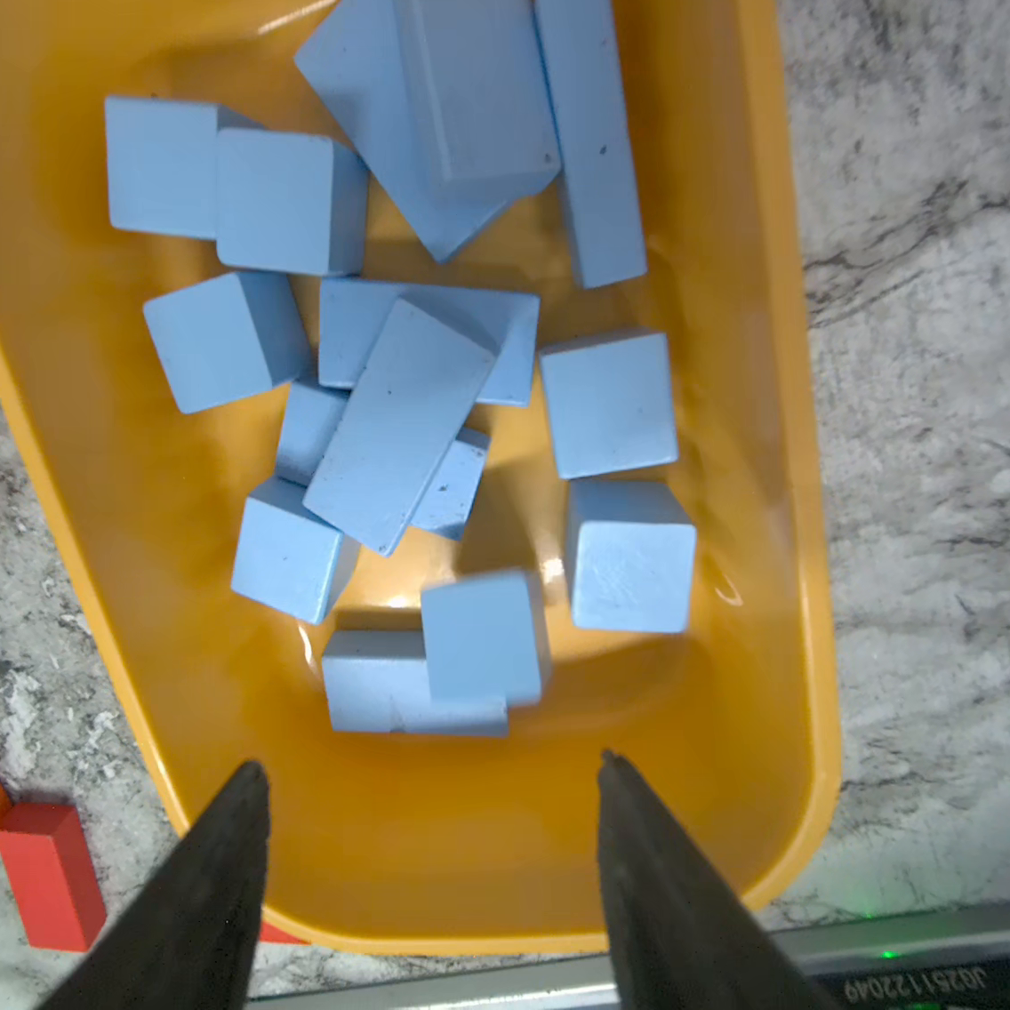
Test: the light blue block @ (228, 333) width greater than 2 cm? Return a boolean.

true

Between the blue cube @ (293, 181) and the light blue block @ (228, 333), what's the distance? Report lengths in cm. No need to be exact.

4 cm

